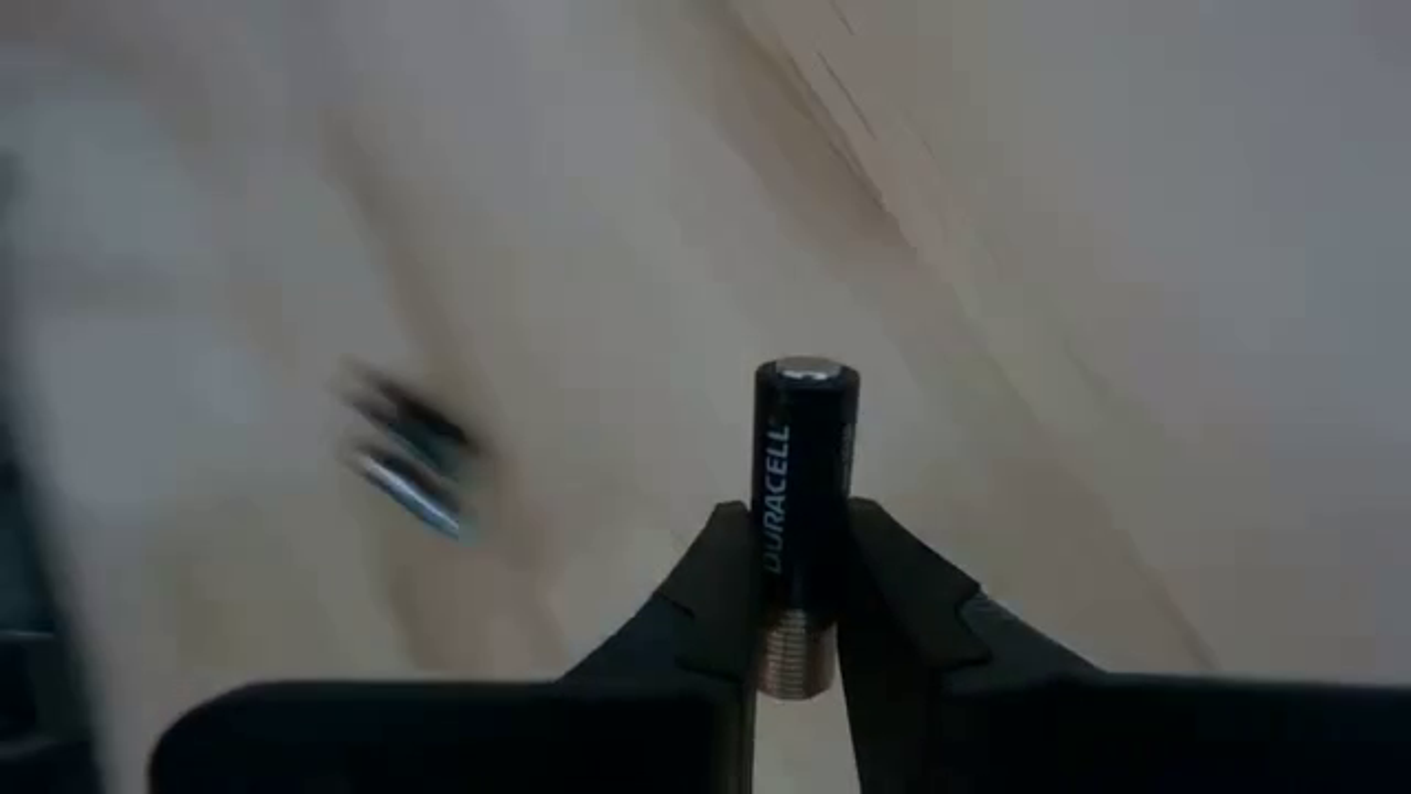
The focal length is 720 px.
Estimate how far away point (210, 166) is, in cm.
27.5
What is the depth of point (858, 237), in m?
0.175
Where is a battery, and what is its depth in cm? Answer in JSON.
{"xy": [803, 512], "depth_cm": 9.2}
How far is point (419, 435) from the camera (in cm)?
21.8
